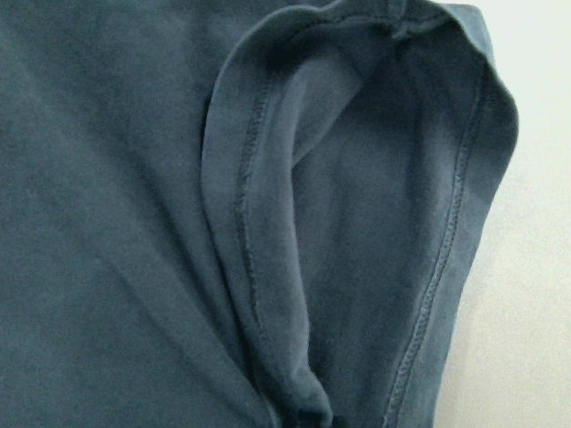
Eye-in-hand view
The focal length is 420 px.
[INFO] the point at (126,44) z-depth: 7.1 inches
[INFO] closest to lens, the point at (181,183) or the point at (528,257): the point at (181,183)
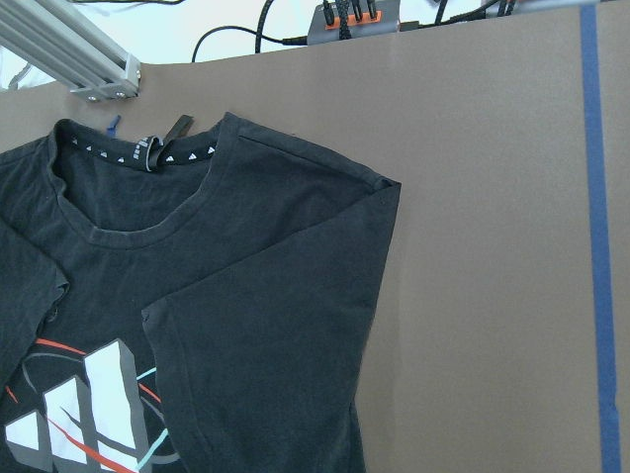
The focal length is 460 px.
[INFO] the point at (200,442) z-depth: 13.1 inches
[INFO] closest to lens, the point at (552,50) or the point at (61,321): the point at (552,50)
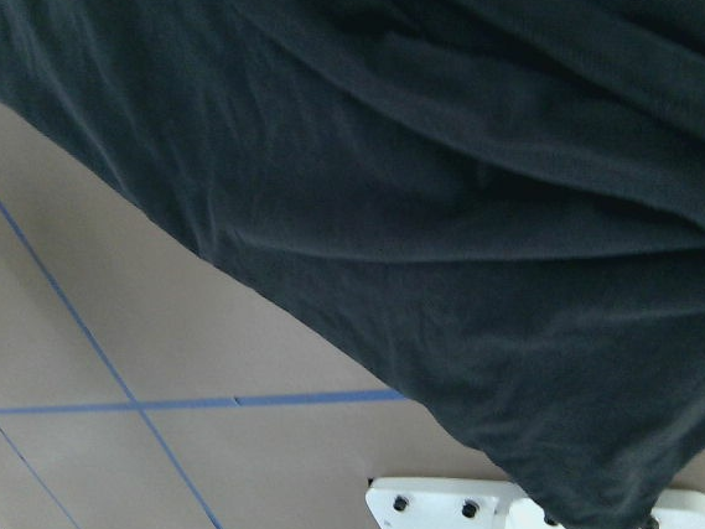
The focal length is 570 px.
[INFO] the point at (641,375) z-depth: 11.5 inches
[INFO] closest to lens, the point at (65,378) or the point at (157,150): the point at (157,150)
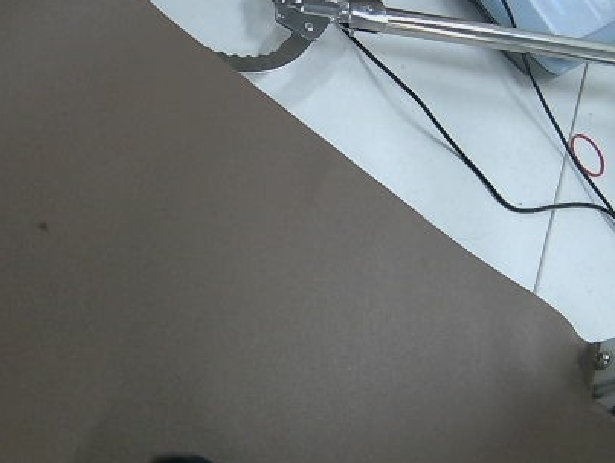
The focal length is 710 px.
[INFO] the point at (537,187) z-depth: 22.9 inches
[INFO] closest to lens, the point at (60,453) or the point at (353,142): the point at (60,453)
